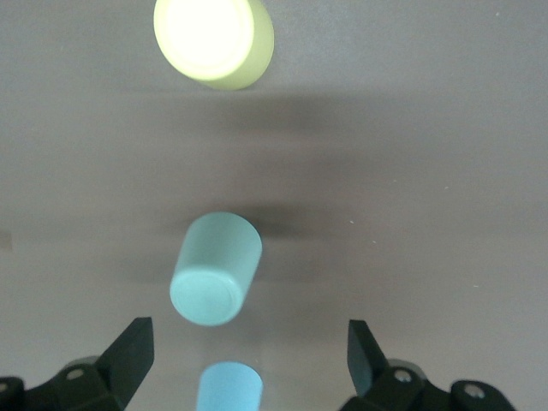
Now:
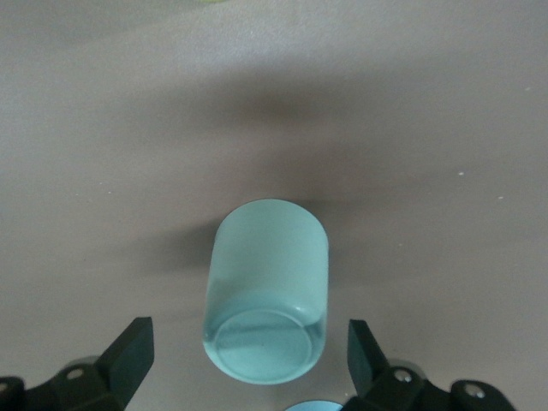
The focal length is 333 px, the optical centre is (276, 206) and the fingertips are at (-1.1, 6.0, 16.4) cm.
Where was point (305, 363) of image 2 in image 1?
[228, 314]
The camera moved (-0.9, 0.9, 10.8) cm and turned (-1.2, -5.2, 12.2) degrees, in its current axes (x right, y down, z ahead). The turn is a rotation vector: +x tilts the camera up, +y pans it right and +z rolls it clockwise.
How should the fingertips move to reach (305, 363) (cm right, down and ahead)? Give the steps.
In image 1: (228, 314)
Lens distortion: small
With the camera's turn undone = (228, 314) rotated by (1.2, 5.2, -12.2) degrees = (281, 310)
Shift in y = 310 - 363 = -53 px
Pixels from centre = 310 - 206 = 104 px
Depth = (focal length * move down - pixels from centre * move ahead) / shift = (333 * 0.9 - 104 * 10.8) / (-53) = (299.7 - 1123.2) / (-53) = -823.5 / (-53) = 15.5 cm
Right of the camera = (x - centre x) * depth / focal length = (305 - 276) * 15.5 / 333 = 1.3 cm
Down from the camera = (y - centre y) * depth / focal length = (363 - 206) * 15.5 / 333 = 7.3 cm
Offset = (right, down, depth) - fingertips = (1.3, 7.3, 15.5) - (-1.1, 6.0, 16.4) = (2.4, 1.3, -0.9) cm
Between the fingers? maybe
